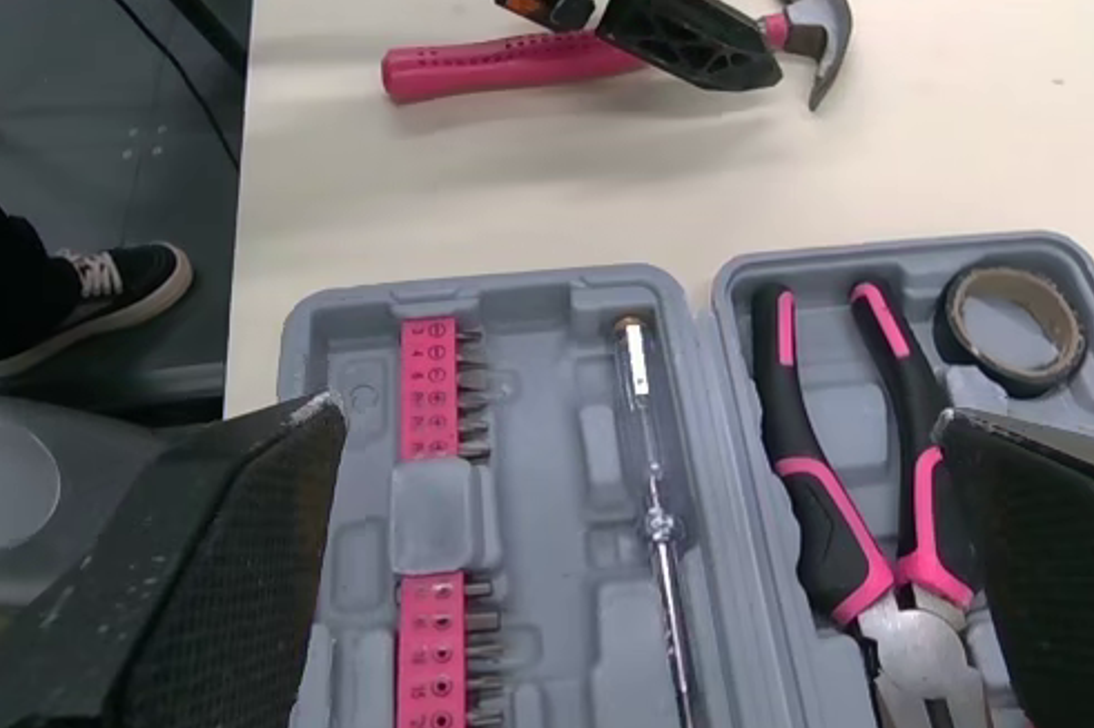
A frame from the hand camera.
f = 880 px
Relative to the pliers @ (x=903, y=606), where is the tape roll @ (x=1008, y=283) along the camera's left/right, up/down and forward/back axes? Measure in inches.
right 2.0 inches, up 3.4 inches and forward 1.9 inches

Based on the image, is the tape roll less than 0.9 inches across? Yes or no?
no

